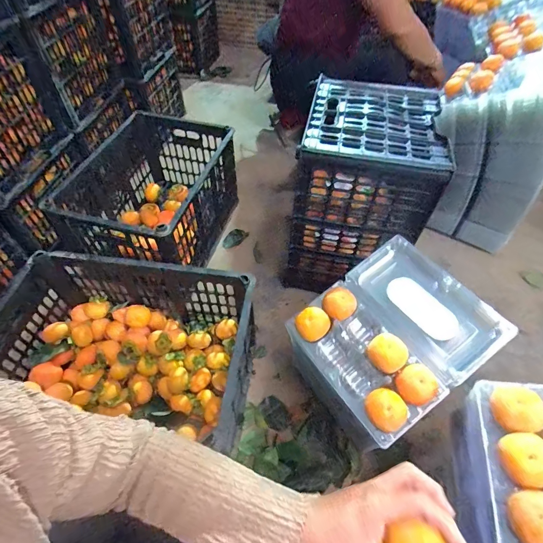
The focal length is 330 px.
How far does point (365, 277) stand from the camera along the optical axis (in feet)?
2.15

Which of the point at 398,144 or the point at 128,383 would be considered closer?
the point at 398,144

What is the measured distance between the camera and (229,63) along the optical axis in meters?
1.89

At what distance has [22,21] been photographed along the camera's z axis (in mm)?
789

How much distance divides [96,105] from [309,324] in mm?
1158

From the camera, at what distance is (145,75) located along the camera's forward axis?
123.8cm

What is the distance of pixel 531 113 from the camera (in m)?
0.81

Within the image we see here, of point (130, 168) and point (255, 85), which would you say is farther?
point (255, 85)

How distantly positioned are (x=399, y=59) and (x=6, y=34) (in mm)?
1181

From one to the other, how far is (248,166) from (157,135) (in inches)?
20.22

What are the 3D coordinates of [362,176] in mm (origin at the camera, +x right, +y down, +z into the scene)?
(189, -198, 687)

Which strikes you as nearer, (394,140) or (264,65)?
(394,140)

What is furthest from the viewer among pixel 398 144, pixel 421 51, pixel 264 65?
pixel 264 65

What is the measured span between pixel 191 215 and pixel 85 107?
0.61 m

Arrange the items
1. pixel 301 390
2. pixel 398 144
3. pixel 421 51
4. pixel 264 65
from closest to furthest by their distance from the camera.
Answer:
1. pixel 398 144
2. pixel 301 390
3. pixel 421 51
4. pixel 264 65

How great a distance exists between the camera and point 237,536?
294 mm

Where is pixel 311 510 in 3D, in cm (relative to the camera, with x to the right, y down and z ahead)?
(3.5, 21.2, 29.2)

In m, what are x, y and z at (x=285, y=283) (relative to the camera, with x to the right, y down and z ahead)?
(0.046, 0.039, 1.043)

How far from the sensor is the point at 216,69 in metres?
1.91

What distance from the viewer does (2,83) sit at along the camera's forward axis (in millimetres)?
765

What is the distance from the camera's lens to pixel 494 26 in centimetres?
111.1

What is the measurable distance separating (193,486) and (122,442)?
0.269 ft

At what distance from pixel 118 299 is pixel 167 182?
578mm
